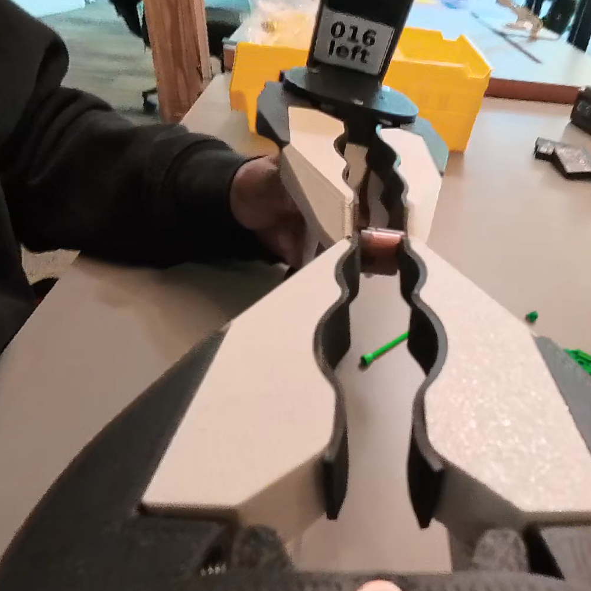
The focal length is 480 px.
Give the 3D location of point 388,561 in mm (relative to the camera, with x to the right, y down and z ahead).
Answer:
(42, 114, 204)

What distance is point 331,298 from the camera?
0.105 meters

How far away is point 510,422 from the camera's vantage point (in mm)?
71

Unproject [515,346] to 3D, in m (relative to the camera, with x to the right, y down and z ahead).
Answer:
(0.043, 0.010, 0.085)

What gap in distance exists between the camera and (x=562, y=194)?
477 mm

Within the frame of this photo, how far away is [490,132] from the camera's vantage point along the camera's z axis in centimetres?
62.3

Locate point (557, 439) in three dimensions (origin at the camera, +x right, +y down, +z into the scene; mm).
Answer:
(40, 22, 67)

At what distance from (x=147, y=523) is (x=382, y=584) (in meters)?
0.032

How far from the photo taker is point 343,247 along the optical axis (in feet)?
0.406

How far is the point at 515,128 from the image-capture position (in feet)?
2.101

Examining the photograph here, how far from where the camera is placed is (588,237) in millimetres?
409

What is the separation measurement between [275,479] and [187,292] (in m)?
0.291

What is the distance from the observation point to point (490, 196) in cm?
47.0

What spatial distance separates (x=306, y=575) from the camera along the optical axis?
2.15 inches
